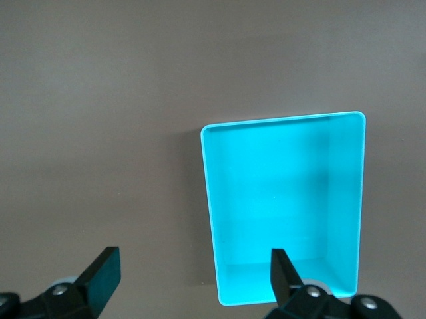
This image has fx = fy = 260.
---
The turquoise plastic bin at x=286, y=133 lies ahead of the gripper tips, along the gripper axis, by 13in.
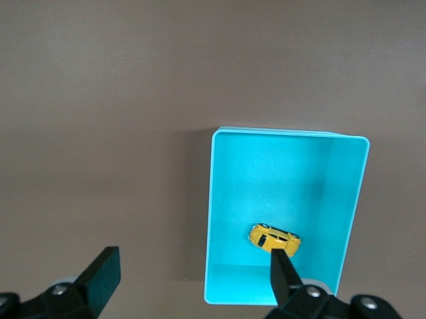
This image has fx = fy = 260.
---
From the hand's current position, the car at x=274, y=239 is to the right.
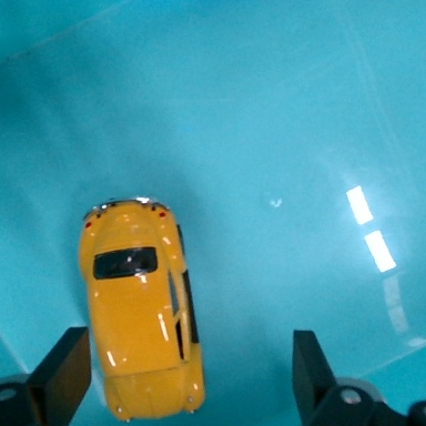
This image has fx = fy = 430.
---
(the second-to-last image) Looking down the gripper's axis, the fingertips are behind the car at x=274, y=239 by 13in.
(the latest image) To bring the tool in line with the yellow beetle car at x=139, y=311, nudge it left.
